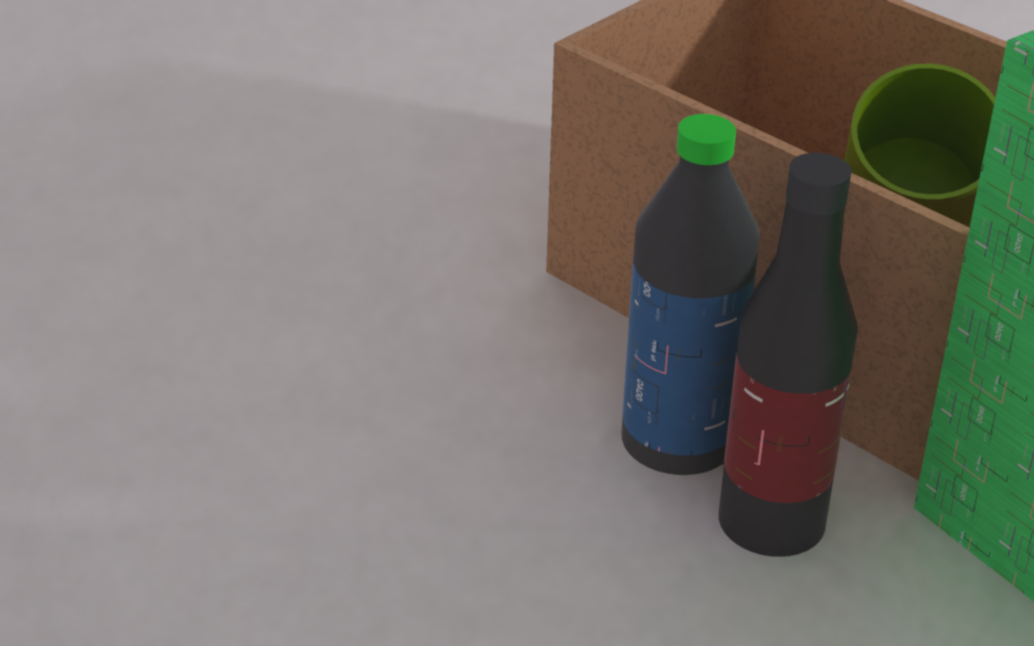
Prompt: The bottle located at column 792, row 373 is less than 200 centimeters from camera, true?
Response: yep

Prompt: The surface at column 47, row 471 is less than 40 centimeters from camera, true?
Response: nope

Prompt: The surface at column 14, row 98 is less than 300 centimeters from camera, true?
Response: yep

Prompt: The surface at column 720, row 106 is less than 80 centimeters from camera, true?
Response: nope

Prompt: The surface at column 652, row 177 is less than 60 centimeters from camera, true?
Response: nope

